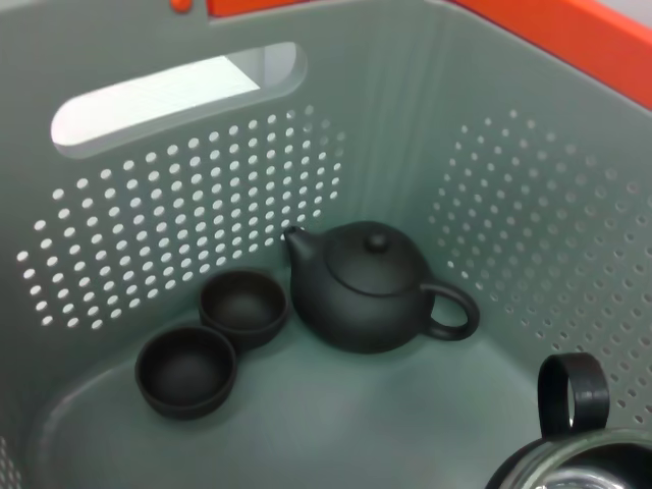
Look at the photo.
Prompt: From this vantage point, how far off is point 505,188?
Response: ~308 millimetres

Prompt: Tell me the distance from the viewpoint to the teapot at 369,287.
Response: ~327 millimetres

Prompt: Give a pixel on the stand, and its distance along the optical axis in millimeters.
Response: I don't see a stand.

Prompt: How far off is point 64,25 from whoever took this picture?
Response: ~211 millimetres

